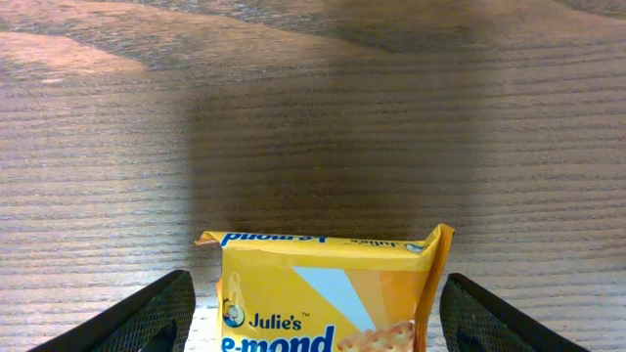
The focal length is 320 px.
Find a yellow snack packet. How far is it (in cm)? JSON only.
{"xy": [323, 293], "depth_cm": 8.6}
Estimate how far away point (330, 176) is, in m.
0.11
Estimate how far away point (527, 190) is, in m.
0.11
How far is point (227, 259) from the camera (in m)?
0.09
